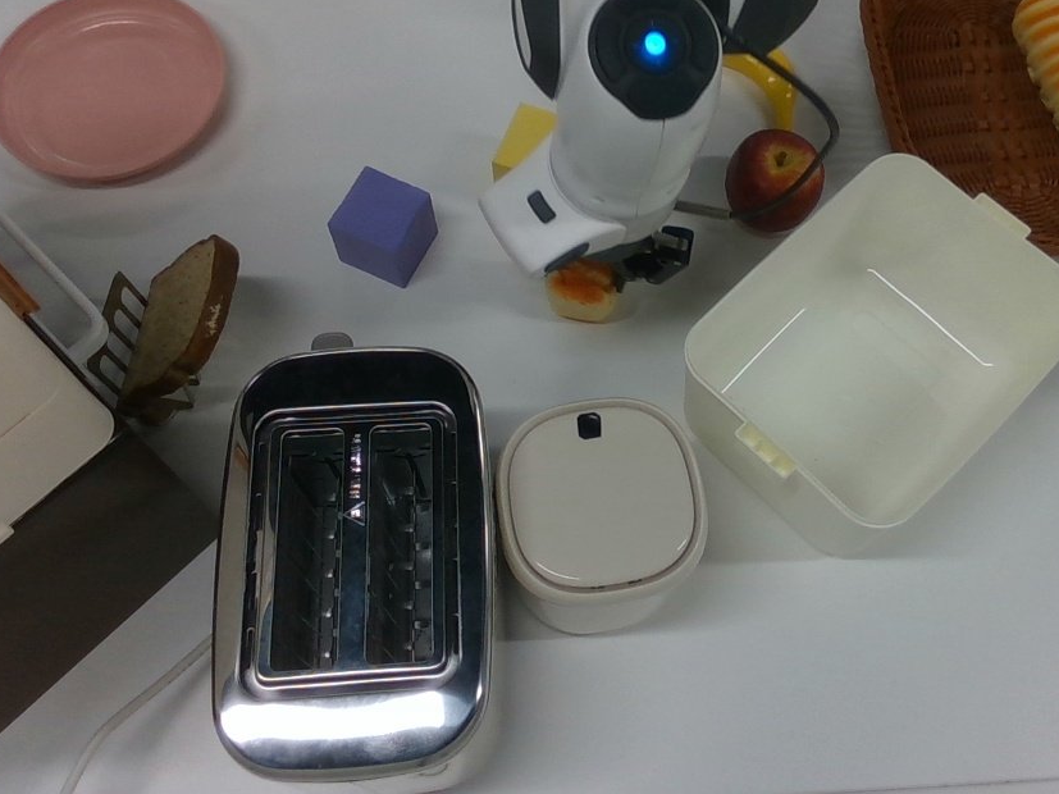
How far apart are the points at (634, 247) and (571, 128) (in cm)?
16.6
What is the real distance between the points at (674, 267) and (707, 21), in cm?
26.6
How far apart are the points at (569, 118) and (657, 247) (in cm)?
22.2
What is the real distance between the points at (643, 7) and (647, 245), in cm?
25.5
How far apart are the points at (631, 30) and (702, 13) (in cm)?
3.9
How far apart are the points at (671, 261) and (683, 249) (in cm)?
1.2
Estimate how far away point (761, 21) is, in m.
0.657
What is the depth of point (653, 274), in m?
0.852
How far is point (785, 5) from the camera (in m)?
0.652
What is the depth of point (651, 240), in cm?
81.6
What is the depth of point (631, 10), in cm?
57.4
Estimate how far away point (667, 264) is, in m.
0.828
